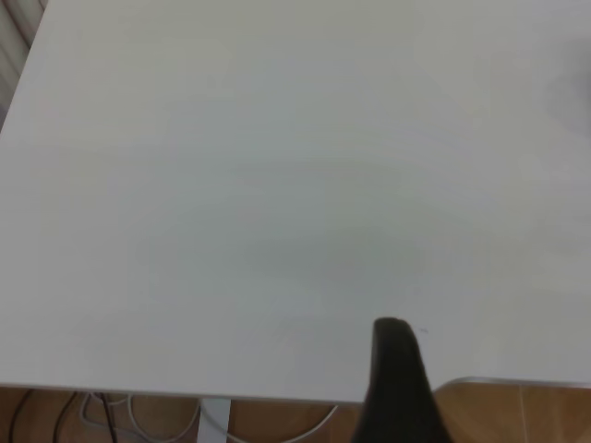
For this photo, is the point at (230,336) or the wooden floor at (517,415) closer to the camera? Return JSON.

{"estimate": "point at (230,336)"}

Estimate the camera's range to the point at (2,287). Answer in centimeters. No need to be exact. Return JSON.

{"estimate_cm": 50}

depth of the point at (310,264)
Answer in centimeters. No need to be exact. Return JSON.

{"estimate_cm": 50}

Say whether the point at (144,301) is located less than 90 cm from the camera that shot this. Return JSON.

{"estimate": true}

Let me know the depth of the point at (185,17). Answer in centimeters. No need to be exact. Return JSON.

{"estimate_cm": 63}

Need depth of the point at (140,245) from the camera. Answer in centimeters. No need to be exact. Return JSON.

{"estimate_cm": 51}

